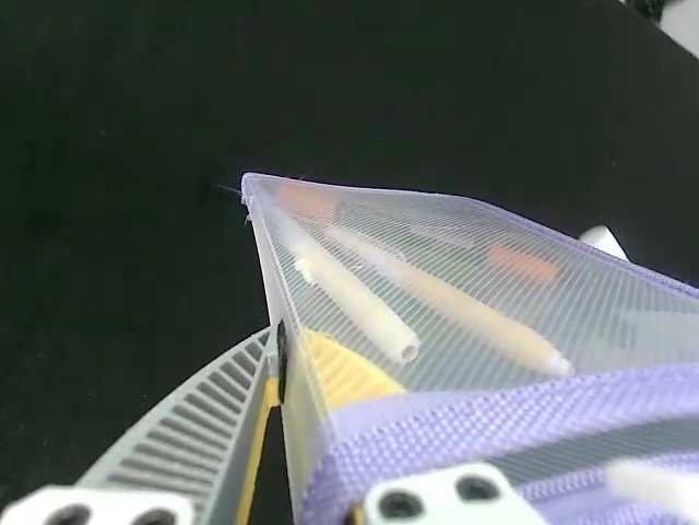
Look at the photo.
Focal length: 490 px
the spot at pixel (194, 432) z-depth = 9 centimetres.
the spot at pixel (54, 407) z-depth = 28 centimetres.
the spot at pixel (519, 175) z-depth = 39 centimetres.
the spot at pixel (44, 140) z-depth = 30 centimetres.
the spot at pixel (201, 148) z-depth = 33 centimetres.
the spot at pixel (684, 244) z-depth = 42 centimetres.
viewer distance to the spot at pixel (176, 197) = 31 centimetres.
